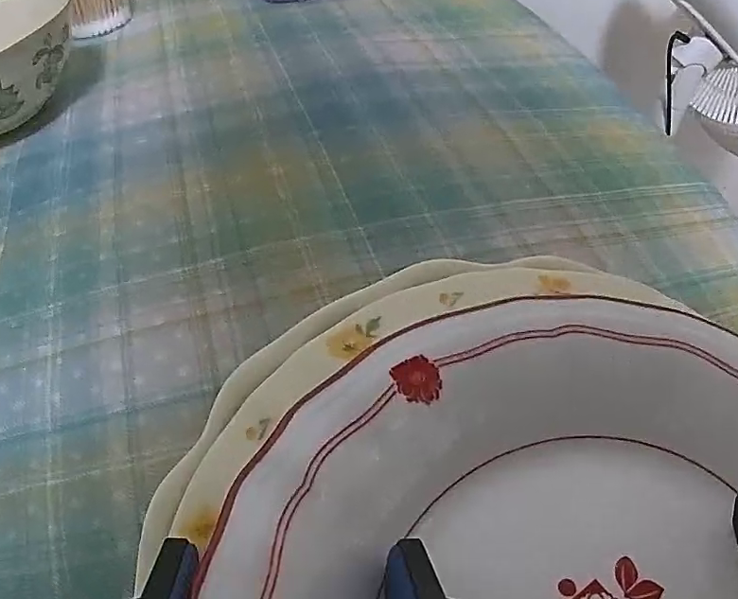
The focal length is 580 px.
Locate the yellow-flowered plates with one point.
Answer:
(377, 319)

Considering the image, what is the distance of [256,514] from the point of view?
4.18 inches

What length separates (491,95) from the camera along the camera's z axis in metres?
0.316

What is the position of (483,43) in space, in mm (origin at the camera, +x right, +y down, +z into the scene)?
(80, -174, 362)

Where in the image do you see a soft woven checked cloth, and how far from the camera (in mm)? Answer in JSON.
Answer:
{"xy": [93, 271], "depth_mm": 226}

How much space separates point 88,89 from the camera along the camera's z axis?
0.330 meters

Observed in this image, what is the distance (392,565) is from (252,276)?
141 millimetres

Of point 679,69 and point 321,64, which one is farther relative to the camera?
point 679,69

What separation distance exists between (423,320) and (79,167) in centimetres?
22.3

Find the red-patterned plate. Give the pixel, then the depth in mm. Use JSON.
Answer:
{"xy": [520, 499], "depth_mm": 133}

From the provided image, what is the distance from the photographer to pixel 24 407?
0.184 metres

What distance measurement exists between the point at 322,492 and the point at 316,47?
1.018 feet

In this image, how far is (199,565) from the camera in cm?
9.7

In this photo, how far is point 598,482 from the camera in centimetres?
13.6

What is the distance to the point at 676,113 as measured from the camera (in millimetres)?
588

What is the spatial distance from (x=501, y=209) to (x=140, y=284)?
156 mm

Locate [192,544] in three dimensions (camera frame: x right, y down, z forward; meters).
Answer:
(-0.034, 0.047, 0.101)

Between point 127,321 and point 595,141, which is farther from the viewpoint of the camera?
point 595,141

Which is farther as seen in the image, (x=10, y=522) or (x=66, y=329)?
(x=66, y=329)

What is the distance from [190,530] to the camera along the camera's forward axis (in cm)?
11.4
